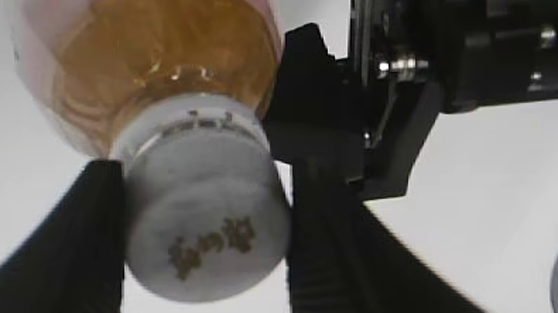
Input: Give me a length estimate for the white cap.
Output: 36 millimetres
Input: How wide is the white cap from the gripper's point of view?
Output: 25 millimetres
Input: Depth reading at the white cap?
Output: 112 millimetres
